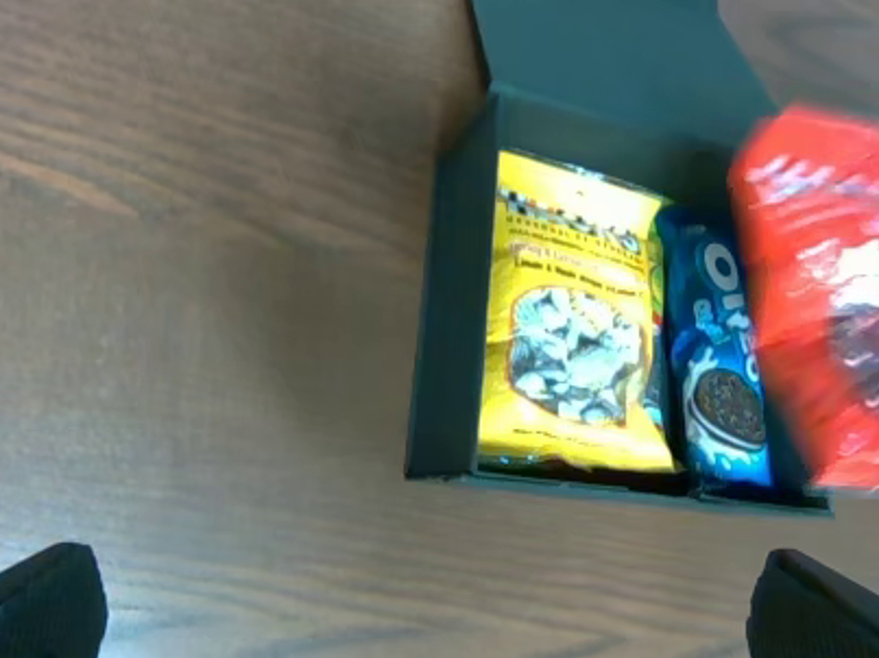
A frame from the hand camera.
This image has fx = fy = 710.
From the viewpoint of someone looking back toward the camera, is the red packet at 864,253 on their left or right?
left
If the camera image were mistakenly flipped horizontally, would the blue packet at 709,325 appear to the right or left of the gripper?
left
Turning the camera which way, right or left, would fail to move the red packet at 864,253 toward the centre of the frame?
left
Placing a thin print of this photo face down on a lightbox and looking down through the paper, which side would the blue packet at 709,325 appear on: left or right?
left
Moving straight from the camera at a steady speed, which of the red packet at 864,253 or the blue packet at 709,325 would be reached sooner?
the red packet
